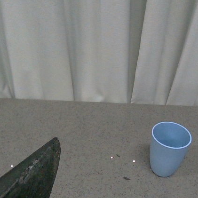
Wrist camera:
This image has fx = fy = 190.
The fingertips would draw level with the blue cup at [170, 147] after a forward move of 7.0 inches.
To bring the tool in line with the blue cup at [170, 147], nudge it right.
